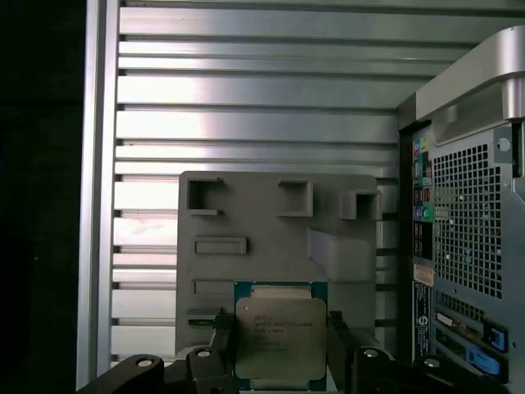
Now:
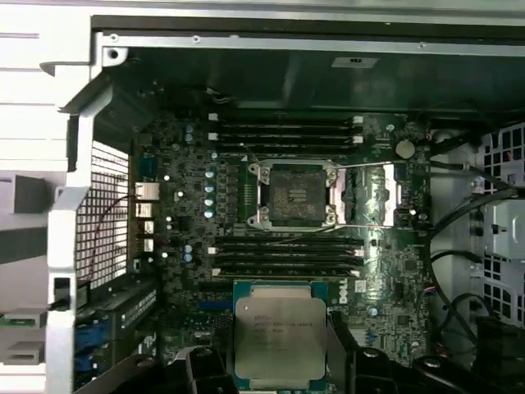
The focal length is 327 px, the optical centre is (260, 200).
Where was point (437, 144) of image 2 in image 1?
out of view
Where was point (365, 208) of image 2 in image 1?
out of view
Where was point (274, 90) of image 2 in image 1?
out of view
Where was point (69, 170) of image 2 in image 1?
[516, 176]
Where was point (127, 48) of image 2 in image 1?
out of view
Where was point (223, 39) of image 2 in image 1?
out of view
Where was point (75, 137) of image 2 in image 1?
[519, 144]
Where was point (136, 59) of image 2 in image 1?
out of view
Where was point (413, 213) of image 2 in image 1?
out of view
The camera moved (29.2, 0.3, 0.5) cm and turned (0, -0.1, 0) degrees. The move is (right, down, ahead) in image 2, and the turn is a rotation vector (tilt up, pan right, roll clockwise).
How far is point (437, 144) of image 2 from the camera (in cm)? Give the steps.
Match in image 1: out of view, so can't triangulate
Depth by eye ~ 35.9 cm
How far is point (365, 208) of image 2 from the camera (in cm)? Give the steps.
Match in image 1: out of view, so can't triangulate
Depth by eye ~ 34.5 cm
